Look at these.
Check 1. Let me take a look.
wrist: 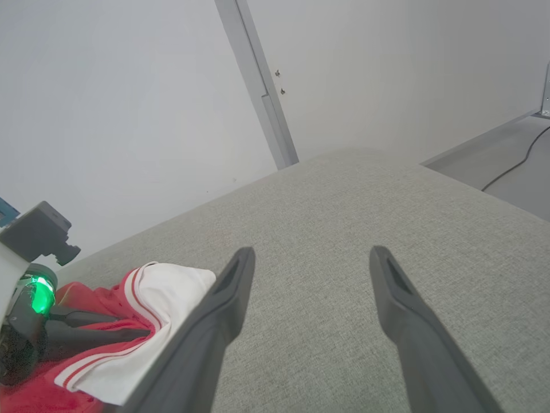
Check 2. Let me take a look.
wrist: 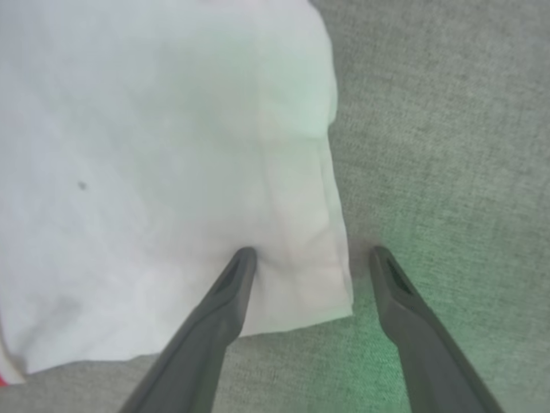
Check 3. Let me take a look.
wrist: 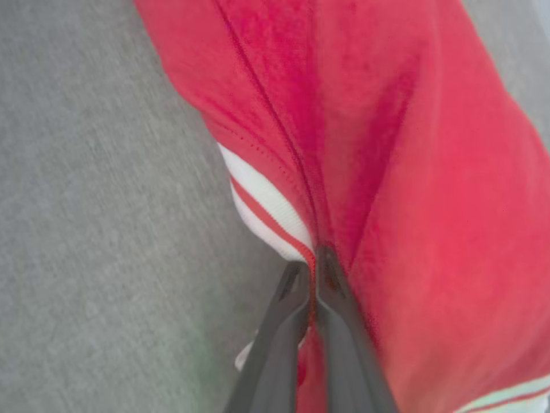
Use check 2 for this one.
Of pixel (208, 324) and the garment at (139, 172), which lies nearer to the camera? Pixel (208, 324)
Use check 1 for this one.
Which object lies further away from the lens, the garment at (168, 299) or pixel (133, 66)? Pixel (133, 66)
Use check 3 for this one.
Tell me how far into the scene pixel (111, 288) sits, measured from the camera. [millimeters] Approximately 112 mm
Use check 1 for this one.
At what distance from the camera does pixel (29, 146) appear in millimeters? Approximately 528 mm
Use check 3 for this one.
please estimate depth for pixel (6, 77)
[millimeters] Approximately 109 mm
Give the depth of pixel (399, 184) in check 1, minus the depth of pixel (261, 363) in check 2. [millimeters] 230 mm
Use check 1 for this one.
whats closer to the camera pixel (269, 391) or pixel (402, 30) Pixel (269, 391)
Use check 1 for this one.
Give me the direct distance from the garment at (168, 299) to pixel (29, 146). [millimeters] Approximately 481 mm
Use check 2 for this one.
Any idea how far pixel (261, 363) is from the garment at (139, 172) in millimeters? Approximately 89 mm
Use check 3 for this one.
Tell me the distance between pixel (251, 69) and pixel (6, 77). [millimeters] Approximately 91 mm
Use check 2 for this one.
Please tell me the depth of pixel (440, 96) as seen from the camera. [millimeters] Approximately 106 mm
